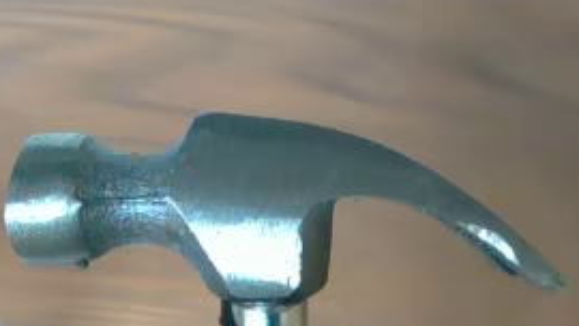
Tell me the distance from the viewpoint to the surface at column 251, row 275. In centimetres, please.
7.8 centimetres
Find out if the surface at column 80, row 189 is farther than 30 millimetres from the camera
yep
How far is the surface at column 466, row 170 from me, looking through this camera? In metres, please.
0.406 metres
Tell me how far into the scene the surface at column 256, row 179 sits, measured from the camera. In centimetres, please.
8.0 centimetres
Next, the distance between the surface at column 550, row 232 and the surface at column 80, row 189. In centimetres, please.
35.2 centimetres
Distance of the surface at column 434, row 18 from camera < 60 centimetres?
yep
